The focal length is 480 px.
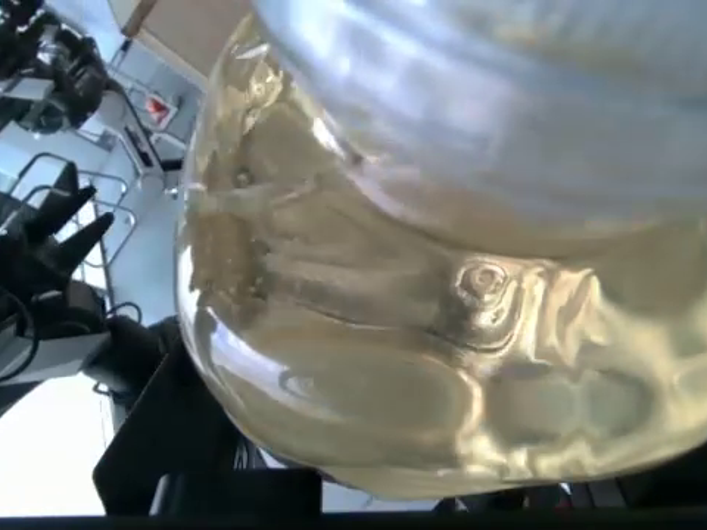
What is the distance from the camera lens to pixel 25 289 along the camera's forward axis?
570 millimetres

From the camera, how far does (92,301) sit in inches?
24.77

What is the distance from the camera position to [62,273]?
60.0 centimetres

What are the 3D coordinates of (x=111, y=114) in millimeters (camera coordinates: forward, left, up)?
(1731, 883, 551)

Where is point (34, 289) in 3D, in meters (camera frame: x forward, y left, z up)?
(0.575, 0.387, -0.029)

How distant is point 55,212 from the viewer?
24.37 inches

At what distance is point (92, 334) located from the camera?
2.021 feet

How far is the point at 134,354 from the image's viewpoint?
0.675 m

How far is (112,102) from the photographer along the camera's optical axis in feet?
5.627

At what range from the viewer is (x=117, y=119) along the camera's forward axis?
1754 mm

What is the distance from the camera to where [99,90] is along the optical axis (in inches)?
67.00

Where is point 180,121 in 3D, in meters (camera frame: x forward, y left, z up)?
(2.822, 1.023, 0.851)
